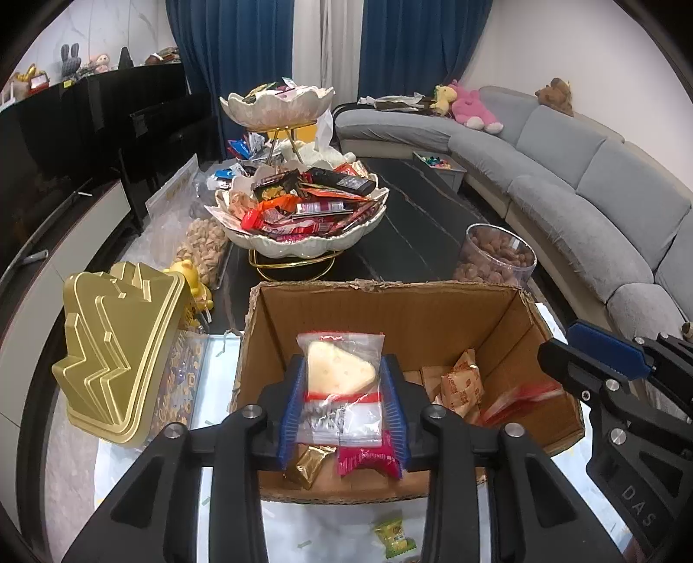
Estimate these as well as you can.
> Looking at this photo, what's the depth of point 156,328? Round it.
Around 22 cm
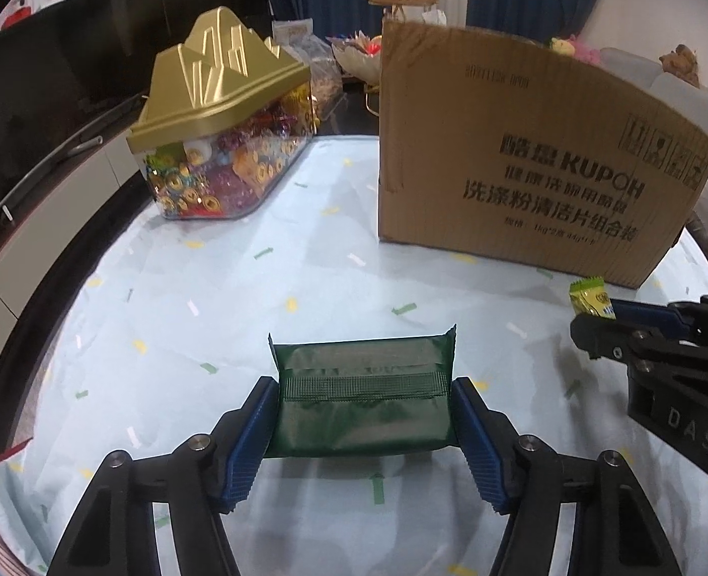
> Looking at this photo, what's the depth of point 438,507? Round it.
Around 11 cm
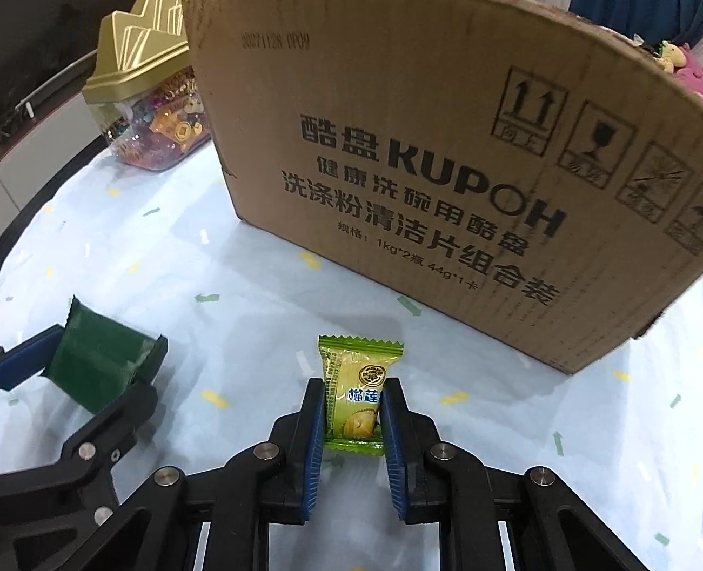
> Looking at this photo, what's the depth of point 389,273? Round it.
Around 17 cm
